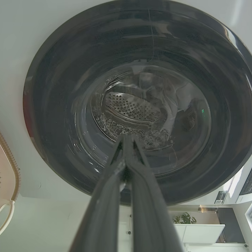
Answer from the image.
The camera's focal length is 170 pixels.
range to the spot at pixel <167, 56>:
27.8cm
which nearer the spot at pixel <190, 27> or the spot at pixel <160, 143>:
The spot at pixel <190, 27>
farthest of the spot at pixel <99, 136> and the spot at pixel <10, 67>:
The spot at pixel <99, 136>
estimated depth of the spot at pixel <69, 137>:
38.7cm
